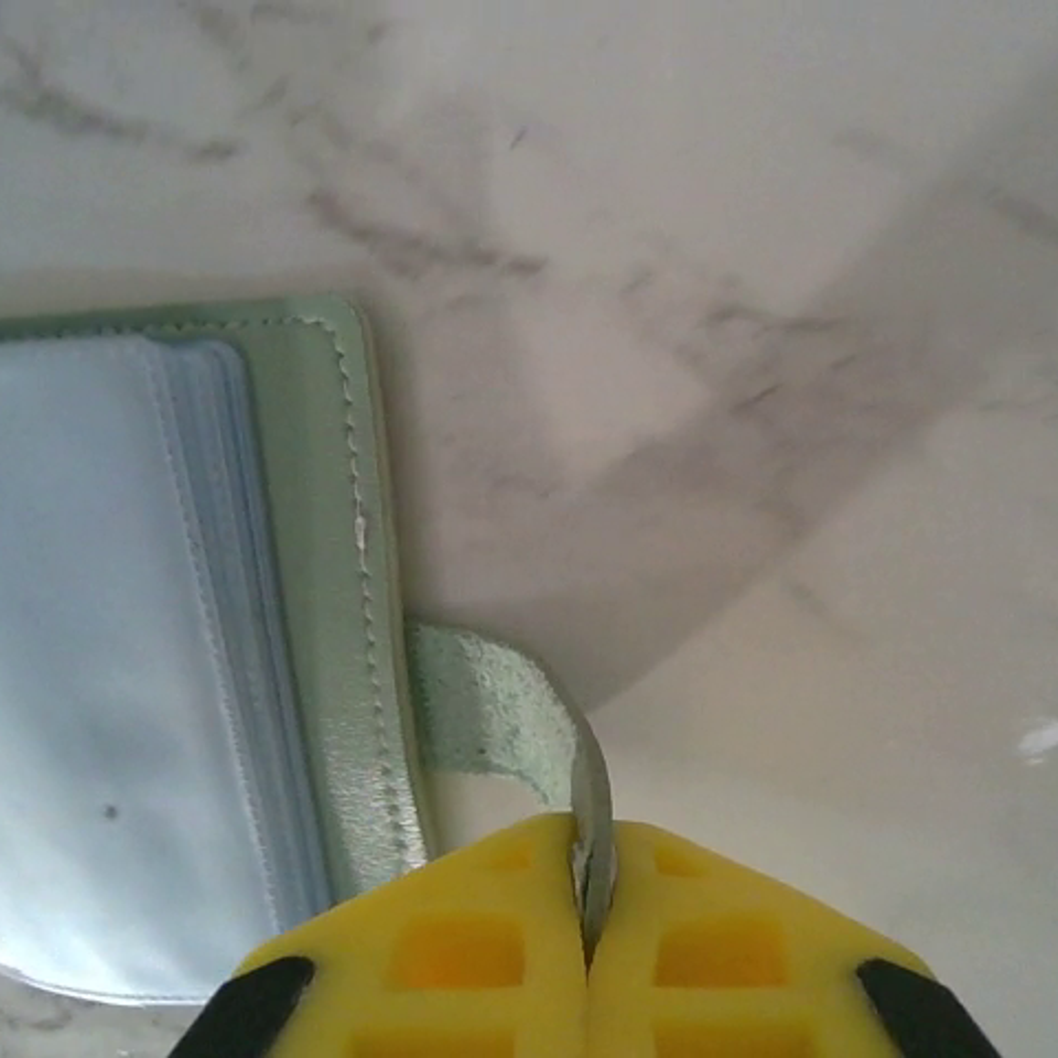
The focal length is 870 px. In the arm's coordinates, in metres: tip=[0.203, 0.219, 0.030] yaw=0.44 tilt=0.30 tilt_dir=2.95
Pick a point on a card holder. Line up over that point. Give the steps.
Card holder: pixel (122, 662)
Where the gripper would land: (629, 775)
Offset right in the image ≈ -0.063 m
Offset up in the image ≈ 0.015 m
Image right, in the arm's axes = (cos(yaw), sin(yaw)) = (cos(0.44), sin(0.44)) = (0.905, 0.426)
Image up, in the arm's axes = (-sin(yaw), cos(yaw)) = (-0.426, 0.905)
Move = offset right * image right + offset up * image up = -0.063 * (0.905, 0.426) + 0.015 * (-0.426, 0.905) = (-0.063, -0.013) m
Goal = tip + move = (0.203, 0.219) + (-0.063, -0.013) = (0.140, 0.206) m
Distance to move = sqrt((-0.063)^2 + (-0.013)^2) = 0.064 m
Lined up to begin with (within 0.02 m)? 0.064 >= 0.02, so no
